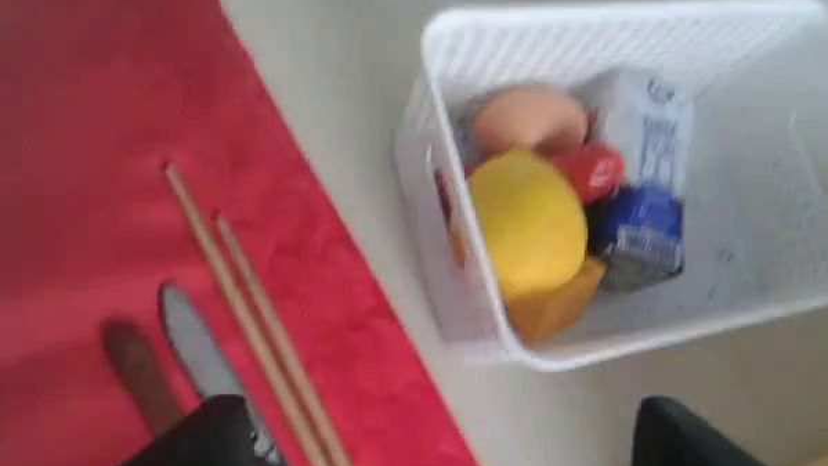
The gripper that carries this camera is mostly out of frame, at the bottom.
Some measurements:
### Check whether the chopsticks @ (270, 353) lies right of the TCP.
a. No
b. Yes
a. No

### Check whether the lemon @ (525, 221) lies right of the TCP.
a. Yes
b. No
a. Yes

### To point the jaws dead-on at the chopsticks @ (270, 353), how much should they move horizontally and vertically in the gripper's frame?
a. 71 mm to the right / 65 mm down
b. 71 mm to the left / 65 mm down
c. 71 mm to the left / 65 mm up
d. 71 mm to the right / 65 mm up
b. 71 mm to the left / 65 mm down

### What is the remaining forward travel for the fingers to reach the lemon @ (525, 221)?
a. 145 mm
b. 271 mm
a. 145 mm

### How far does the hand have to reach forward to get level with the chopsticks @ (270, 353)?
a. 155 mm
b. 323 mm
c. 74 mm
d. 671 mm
a. 155 mm

